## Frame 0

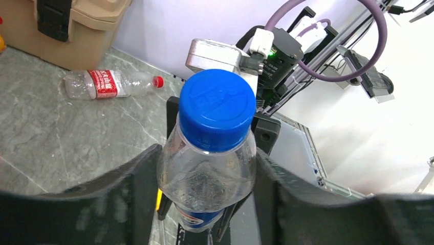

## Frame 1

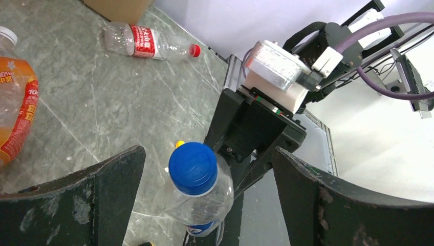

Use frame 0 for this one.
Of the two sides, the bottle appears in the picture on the left.
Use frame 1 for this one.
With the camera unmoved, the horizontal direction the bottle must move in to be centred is right.
